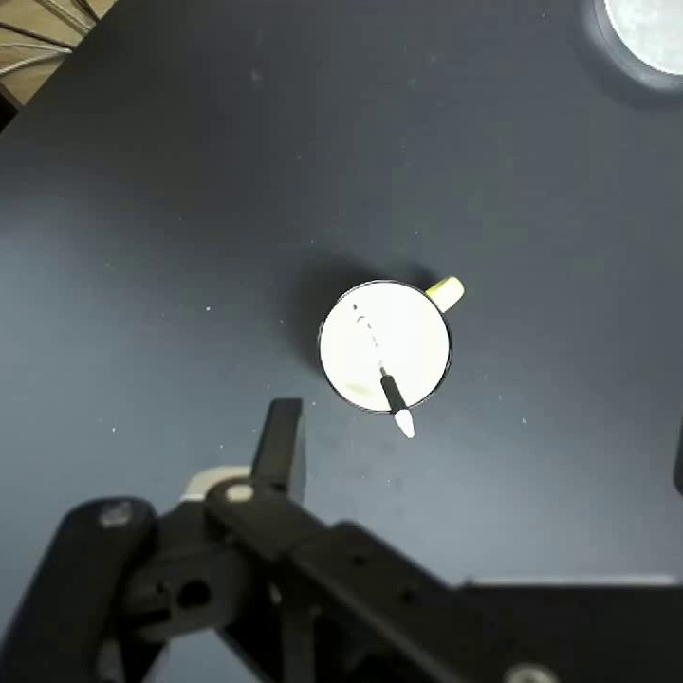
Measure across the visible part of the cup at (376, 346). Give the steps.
Actual size ≈ 9.5 cm
Edges: (319, 349), (452, 343)
Size in pixels = √((452 − 319)² + (349 − 343)²) = 133 px
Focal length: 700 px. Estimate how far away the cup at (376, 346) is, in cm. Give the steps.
Distance = focal length × actual size ÷ size in pixels = 700 × 9.5 ÷ 133 = 50.0 cm
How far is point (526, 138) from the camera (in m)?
0.595
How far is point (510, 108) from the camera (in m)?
0.593
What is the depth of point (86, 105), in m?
0.554
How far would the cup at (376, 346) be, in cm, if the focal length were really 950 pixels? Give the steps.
Distance = focal length × actual size ÷ size in pixels = 950 × 9.5 ÷ 133 = 67.9 cm
